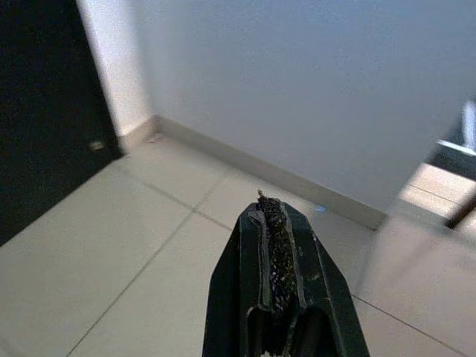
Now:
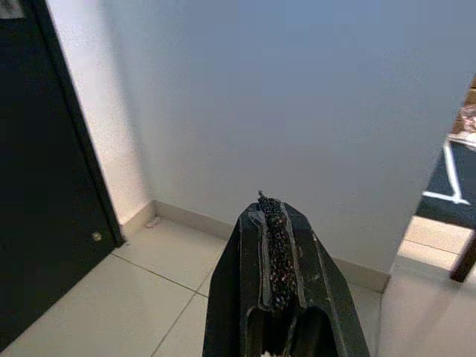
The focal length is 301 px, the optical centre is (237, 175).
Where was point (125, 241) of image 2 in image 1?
[125, 153]
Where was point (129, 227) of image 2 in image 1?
[129, 139]
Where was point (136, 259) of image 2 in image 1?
[136, 172]
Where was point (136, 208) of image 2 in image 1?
[138, 121]
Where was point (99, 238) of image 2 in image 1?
[98, 147]
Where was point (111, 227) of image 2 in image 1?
[110, 138]
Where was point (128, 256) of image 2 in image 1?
[127, 168]
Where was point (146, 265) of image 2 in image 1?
[145, 179]
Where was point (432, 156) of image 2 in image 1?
[468, 96]
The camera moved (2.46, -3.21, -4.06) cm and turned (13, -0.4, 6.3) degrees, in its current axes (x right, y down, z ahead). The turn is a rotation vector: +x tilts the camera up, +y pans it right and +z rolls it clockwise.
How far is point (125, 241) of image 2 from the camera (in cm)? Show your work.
Match in image 1: (125, 153)
Lens distortion: small
Corrected for the turn = (125, 153) rotated by (-13, 0.4, -6.3) degrees = (128, 234)
Shift in y = 234 - 241 = -7 px, too small to triangulate
Estimated depth ≈ 114.0 cm
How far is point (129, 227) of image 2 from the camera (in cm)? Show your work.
Match in image 1: (129, 139)
Lens distortion: small
Corrected for the turn = (129, 139) rotated by (-13, 0.4, -6.3) degrees = (132, 219)
Shift in y = 219 - 227 = -8 px, too small to triangulate
Estimated depth ≈ 113.9 cm
